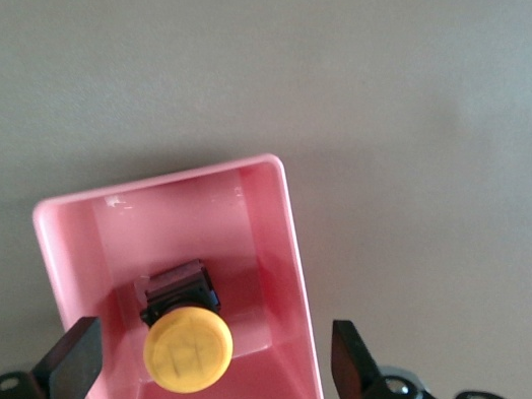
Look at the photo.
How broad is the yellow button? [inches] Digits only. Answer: 1.5
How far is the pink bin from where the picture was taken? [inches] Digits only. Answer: 9.3
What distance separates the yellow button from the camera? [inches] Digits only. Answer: 6.8
